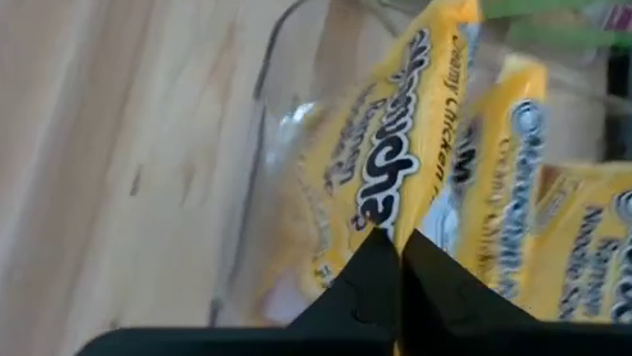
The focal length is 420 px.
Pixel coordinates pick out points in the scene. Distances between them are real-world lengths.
point column 381, row 124 to point column 614, row 159 straight line = 268 millimeters
point column 191, row 126 to point column 173, row 138 straight line = 12 millimeters
point column 527, row 250 to point column 90, row 141 straight line = 224 millimeters
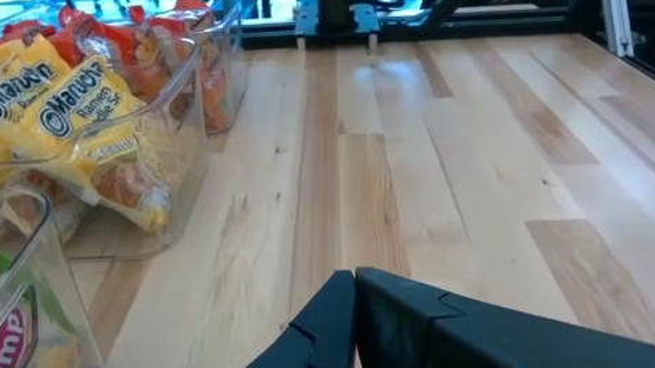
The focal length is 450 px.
point column 539, row 267 to point column 470, row 246 straight line = 43 millimeters
point column 406, row 183 to point column 507, row 100 straight line = 206 millimeters
point column 86, row 365 to point column 141, row 56 straight line = 309 millimeters
